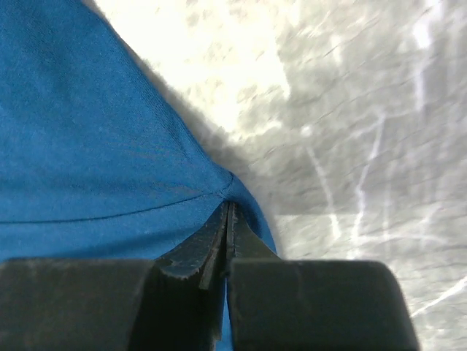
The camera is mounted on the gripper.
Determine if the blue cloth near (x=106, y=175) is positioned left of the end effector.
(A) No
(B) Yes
B

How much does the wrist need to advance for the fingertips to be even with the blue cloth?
0.008 m

